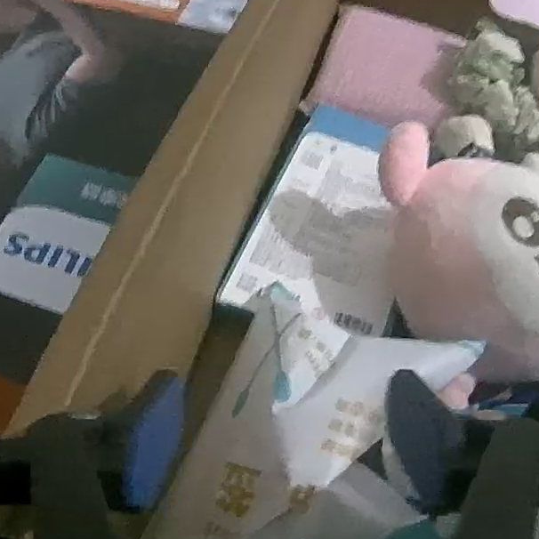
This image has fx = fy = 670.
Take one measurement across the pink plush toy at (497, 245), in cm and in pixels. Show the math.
Actual size ≈ 8.6 cm
Edge pixels: (488, 159), (512, 381)
Apparent size = √((512 - 488)² + (381 - 159)²) = 223 px
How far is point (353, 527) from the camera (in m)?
0.173
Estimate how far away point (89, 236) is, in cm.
35.3
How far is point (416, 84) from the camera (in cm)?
34.8
